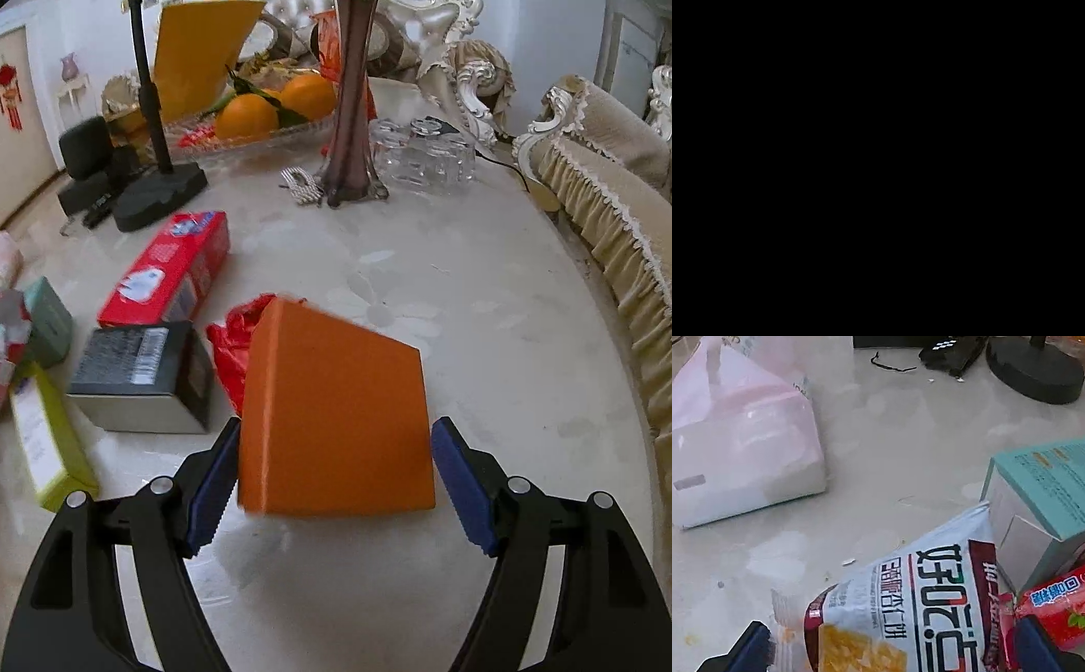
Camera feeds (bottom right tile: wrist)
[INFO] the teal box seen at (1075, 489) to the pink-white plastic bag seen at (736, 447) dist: 14 centimeters
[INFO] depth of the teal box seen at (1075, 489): 11 centimeters
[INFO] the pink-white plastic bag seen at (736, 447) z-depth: 14 centimeters
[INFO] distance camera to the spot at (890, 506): 17 centimeters
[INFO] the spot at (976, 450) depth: 20 centimeters
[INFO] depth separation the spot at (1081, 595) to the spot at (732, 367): 4 centimeters
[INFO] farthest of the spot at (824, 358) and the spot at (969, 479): the spot at (824, 358)
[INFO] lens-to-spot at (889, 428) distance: 21 centimeters
